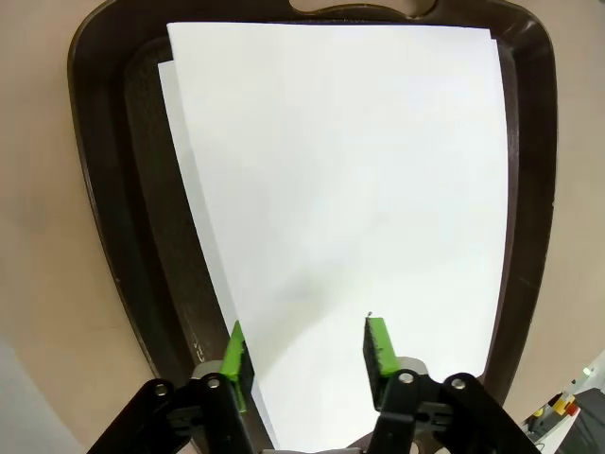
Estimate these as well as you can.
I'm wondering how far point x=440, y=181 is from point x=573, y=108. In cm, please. Roughly 17.8 cm
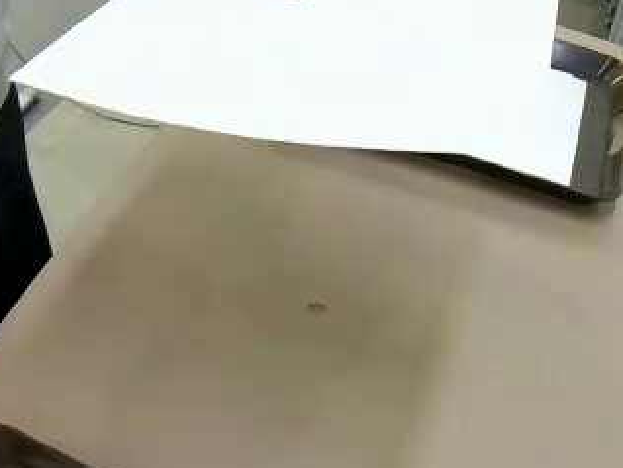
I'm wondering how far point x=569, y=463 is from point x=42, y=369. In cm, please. Roughly 42.1 cm
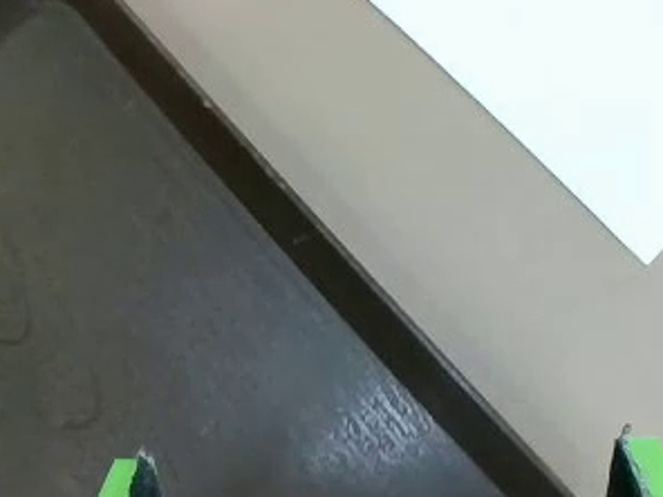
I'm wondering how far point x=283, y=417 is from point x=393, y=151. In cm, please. Roughly 12.7 cm
